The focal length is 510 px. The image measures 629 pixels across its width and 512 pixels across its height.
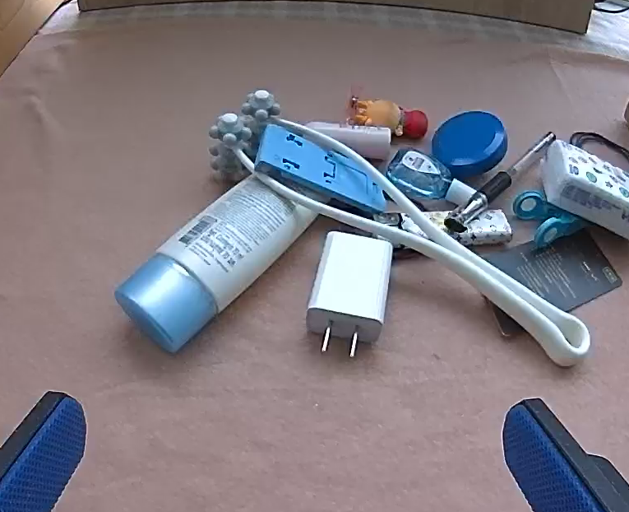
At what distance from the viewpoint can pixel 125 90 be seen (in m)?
0.360

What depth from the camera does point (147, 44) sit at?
404 mm

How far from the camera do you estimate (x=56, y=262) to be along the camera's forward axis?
0.263 metres

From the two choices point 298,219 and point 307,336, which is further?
point 298,219

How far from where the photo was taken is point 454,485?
20.2 centimetres

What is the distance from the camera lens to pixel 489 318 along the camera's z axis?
25.4 centimetres

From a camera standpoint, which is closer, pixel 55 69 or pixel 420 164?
pixel 420 164

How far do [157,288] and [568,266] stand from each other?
0.229m

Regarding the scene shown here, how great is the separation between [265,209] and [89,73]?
0.239 m

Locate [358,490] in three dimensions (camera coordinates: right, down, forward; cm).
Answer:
(1.9, 10.0, 20.1)

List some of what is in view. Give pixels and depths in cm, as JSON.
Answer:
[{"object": "charger", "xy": [349, 290], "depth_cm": 23.5}]

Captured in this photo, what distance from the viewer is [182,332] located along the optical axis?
224mm

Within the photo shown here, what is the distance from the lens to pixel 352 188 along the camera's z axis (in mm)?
282

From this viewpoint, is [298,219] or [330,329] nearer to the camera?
[330,329]

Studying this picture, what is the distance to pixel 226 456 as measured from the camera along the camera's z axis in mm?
207

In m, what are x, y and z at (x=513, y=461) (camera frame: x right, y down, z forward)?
(0.047, 0.048, 0.105)

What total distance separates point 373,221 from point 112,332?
145 millimetres

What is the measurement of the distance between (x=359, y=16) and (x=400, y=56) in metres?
0.084
